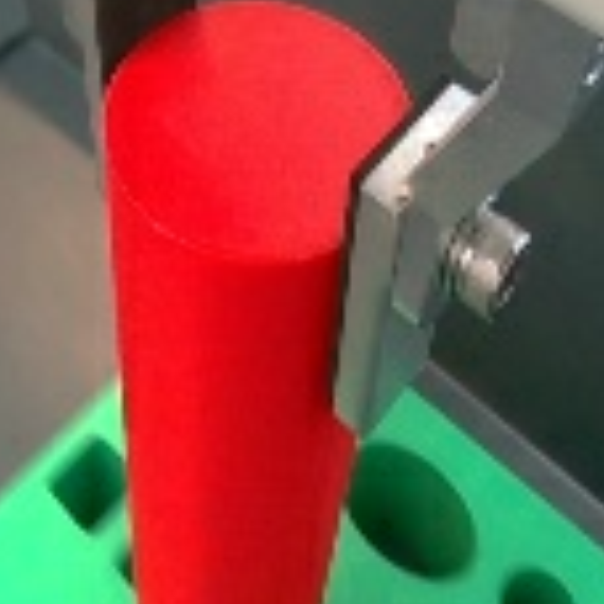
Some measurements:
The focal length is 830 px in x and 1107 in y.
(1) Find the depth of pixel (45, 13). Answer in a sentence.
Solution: In this image, the depth of pixel (45, 13) is roughly 53.6 cm.
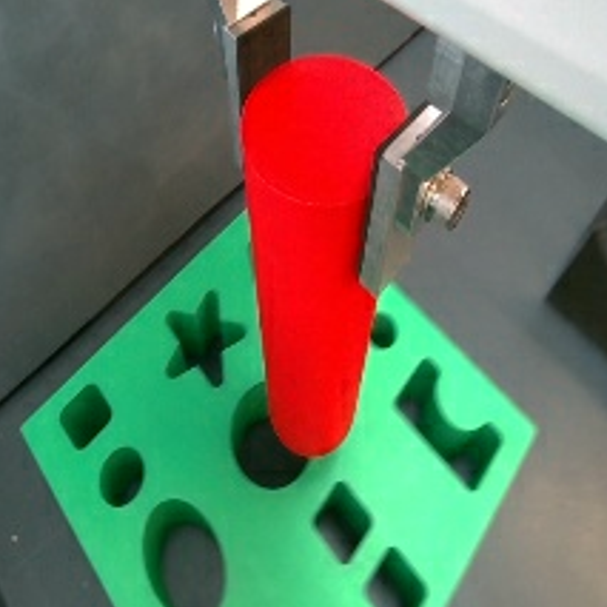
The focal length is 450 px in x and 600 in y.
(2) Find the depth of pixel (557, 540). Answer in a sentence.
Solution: In this image, the depth of pixel (557, 540) is roughly 30.8 cm.
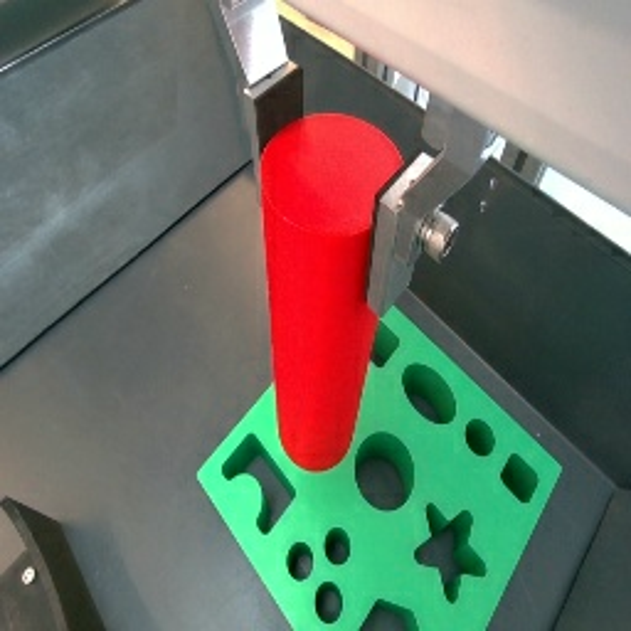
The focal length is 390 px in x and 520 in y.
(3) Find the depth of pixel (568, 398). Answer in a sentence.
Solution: In this image, the depth of pixel (568, 398) is roughly 37.3 cm.
